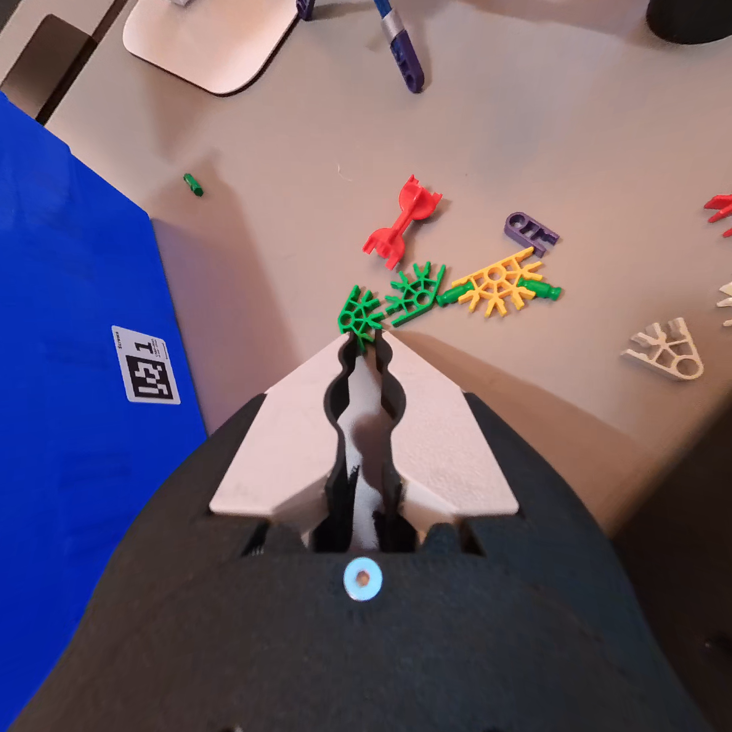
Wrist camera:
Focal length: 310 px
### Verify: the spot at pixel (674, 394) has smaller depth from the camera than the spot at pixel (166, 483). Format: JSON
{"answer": false}

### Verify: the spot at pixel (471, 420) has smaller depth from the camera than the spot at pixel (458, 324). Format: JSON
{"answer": true}

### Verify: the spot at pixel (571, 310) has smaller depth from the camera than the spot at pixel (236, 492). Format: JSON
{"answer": false}

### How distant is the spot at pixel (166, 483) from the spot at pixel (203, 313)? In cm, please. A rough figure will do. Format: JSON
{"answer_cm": 15}

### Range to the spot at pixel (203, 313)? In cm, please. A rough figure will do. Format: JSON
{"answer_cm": 19}

